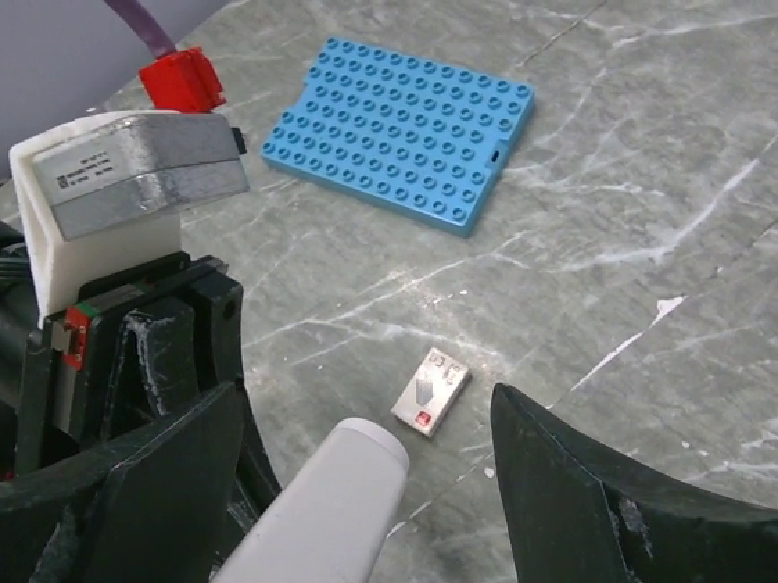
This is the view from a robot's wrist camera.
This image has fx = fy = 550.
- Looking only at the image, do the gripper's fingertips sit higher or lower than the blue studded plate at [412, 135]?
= lower
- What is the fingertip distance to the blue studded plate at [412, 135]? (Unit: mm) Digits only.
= 326
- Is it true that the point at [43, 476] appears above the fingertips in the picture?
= no
